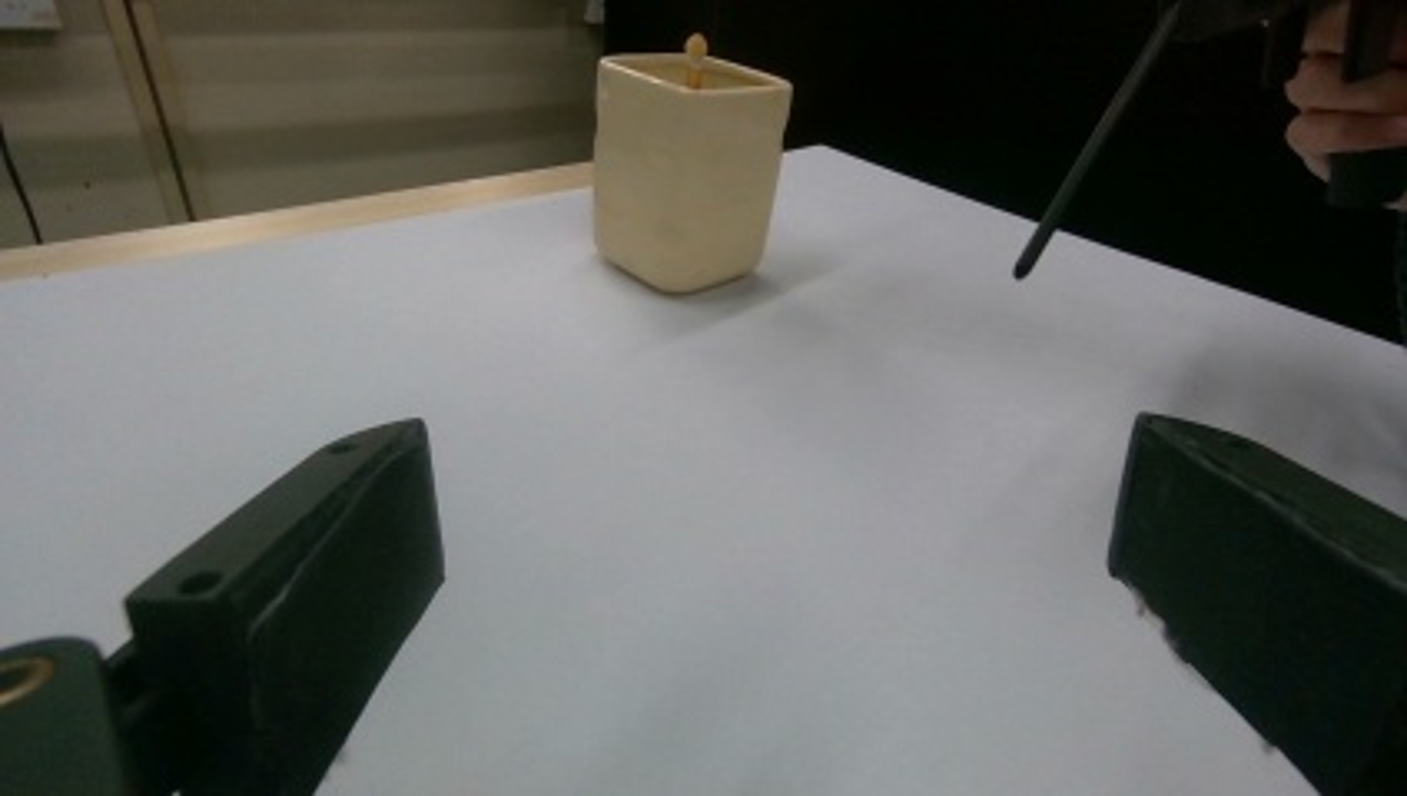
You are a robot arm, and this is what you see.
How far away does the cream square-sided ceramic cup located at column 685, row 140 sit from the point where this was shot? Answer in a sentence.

The camera sees the cream square-sided ceramic cup located at column 685, row 140 at a depth of 0.345 metres.

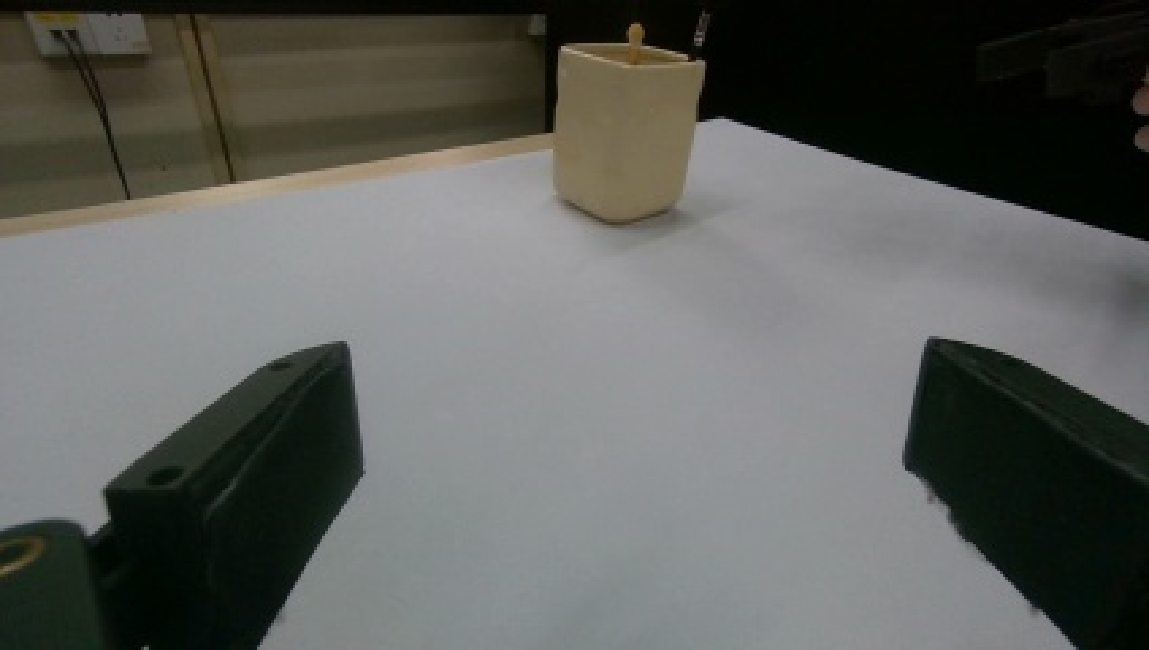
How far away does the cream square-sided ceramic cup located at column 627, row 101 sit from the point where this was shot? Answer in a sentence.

The camera sees the cream square-sided ceramic cup located at column 627, row 101 at a depth of 0.376 metres.

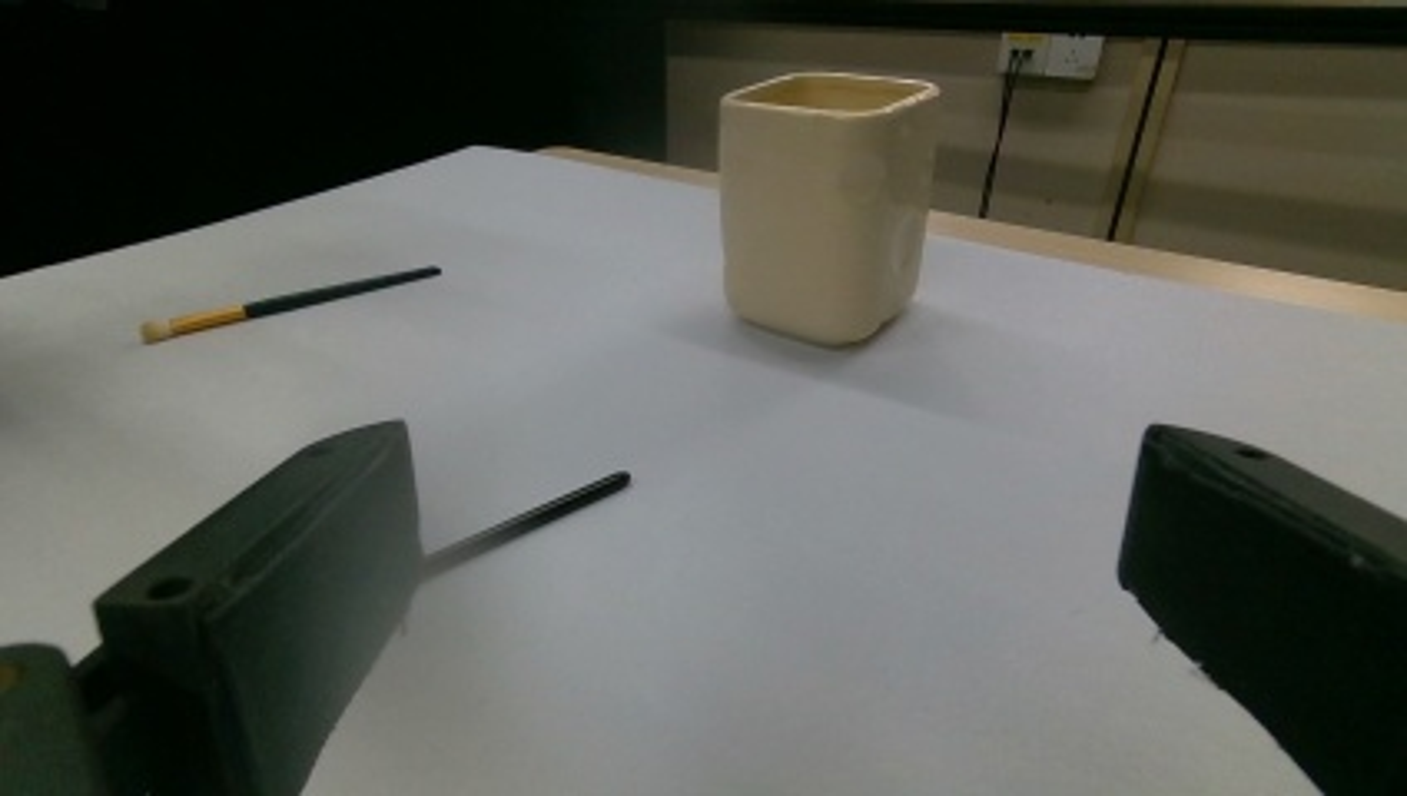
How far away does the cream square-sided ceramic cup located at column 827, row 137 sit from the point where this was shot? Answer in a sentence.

The camera sees the cream square-sided ceramic cup located at column 827, row 137 at a depth of 0.290 metres.

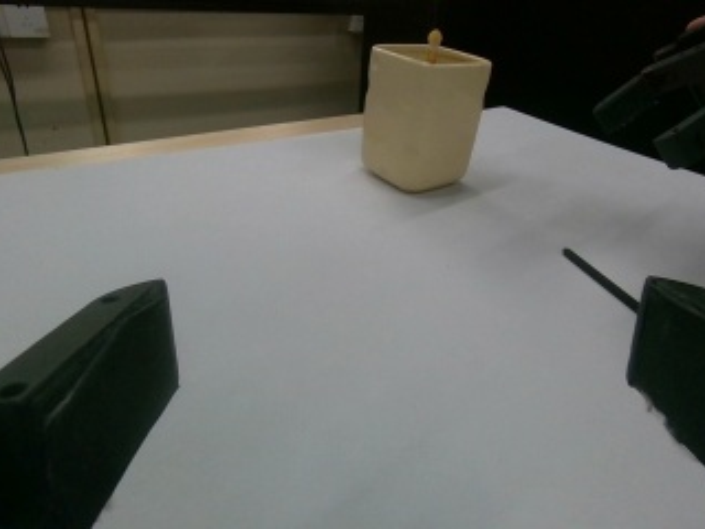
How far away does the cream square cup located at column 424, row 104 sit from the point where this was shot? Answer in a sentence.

The camera sees the cream square cup located at column 424, row 104 at a depth of 0.375 metres.

